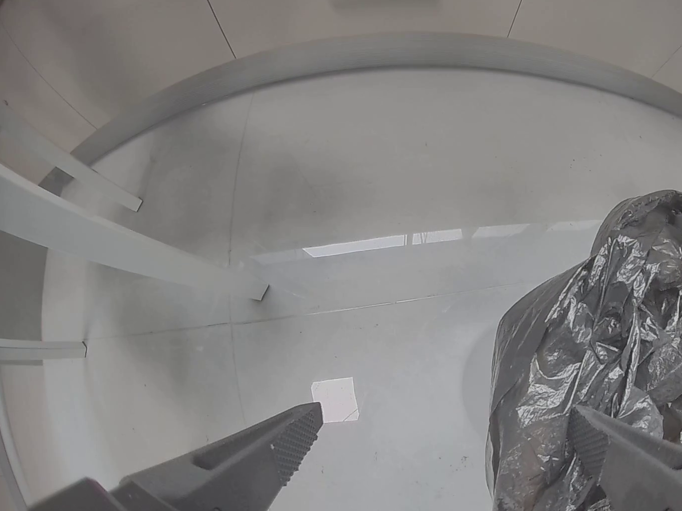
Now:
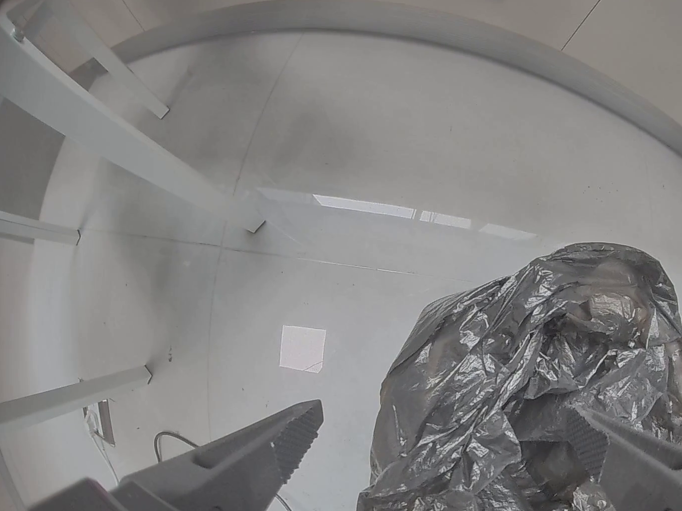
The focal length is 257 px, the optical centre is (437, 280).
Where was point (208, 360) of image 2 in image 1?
hidden
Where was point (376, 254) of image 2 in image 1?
[389, 286]
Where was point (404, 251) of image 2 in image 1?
[416, 276]
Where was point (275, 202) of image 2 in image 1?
[273, 264]
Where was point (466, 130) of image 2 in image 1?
[439, 142]
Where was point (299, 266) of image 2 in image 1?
[315, 321]
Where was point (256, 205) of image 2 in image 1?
[254, 272]
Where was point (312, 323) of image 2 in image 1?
[345, 375]
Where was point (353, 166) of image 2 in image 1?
[340, 207]
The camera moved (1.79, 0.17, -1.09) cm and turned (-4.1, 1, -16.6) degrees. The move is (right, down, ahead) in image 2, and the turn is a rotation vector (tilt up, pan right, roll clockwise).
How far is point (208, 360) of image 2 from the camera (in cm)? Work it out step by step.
Same point in image 1: hidden, so can't triangulate
Depth: about 29.7 cm
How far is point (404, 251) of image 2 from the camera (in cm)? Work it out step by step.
Same point in image 1: (416, 276)
Lens distortion: small
Corrected for the turn = (416, 276) rotated by (4.1, -1, 16.6) degrees = (416, 251)
Shift in x = 416 - 404 = 12 px
Pixels from centre = 416 - 437 = -21 px
Depth = (focal length * move right - pixels from centre * move ahead) / shift = (257 * 1.79 - (-21) * (-1.09)) / 12 = (460.03 - 22.89) / 12 = 437.14 / 12 = 36.4 cm
